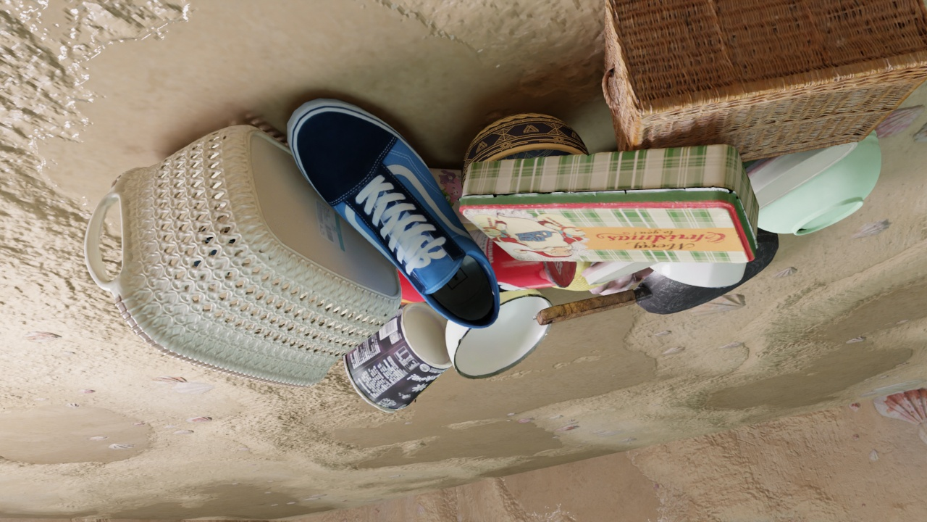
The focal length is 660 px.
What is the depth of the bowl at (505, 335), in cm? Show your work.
Edge pixels: (445, 343), (551, 304)
Actual size ≈ 15.2 cm
Size in pixels = √((551 - 445)² + (343 - 304)²) = 113 px
Depth = focal length × actual size / size in pixels = 660 × 15.2 / 113 = 88.8 cm
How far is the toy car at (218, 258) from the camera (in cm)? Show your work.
Edge pixels: (218, 227), (219, 284)
Actual size ≈ 5.9 cm
Size in pixels = √((219 - 218)² + (284 - 227)²) = 57 px
Depth = focal length × actual size / size in pixels = 660 × 5.9 / 57 = 68.3 cm
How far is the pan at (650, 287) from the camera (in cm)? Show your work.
Edge pixels: (540, 325), (778, 241)
Actual size ≈ 32.5 cm
Size in pixels = √((778 - 540)² + (325 - 241)²) = 252 px
Depth = focal length × actual size / size in pixels = 660 × 32.5 / 252 = 85.1 cm
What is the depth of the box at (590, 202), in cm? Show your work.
Edge pixels: (458, 202), (756, 202)
Actual size ≈ 22.6 cm
Size in pixels = 756 - 458 = 298 px
Depth = focal length × actual size / size in pixels = 660 × 22.6 / 298 = 50.1 cm
